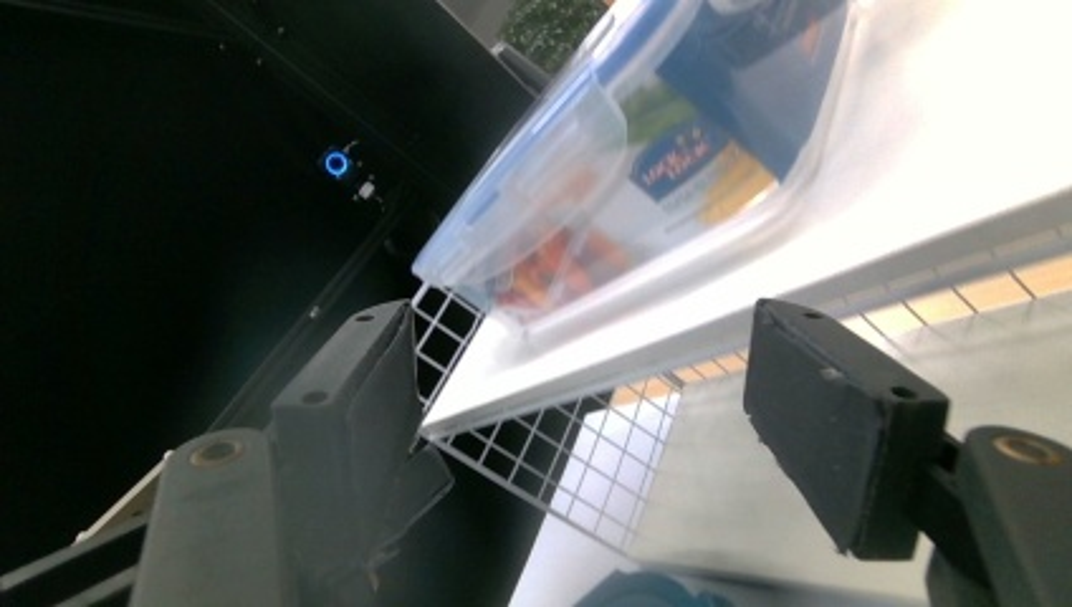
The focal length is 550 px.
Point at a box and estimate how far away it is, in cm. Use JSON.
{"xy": [640, 165], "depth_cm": 16.3}
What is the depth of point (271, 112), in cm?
144.3
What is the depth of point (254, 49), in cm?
139.5
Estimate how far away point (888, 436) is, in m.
0.066
